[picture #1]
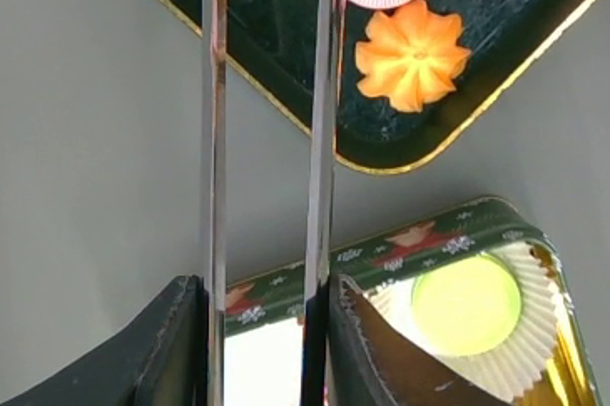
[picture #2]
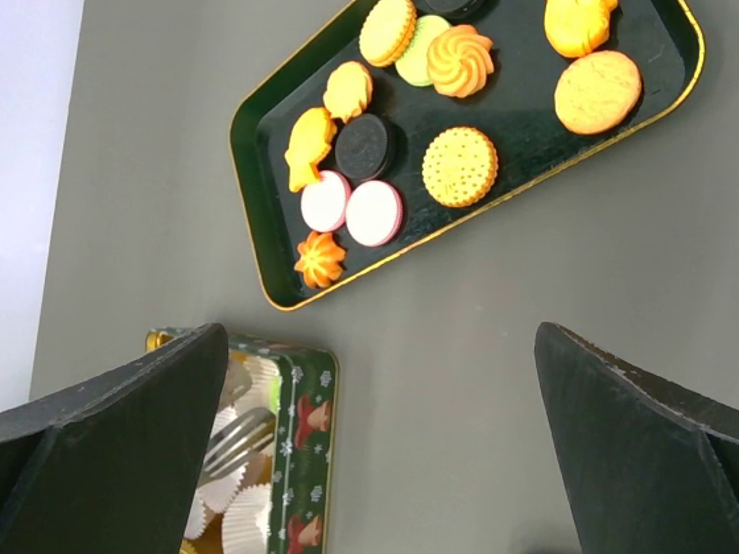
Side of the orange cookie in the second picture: right.
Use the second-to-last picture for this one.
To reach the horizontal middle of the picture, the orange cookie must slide left.
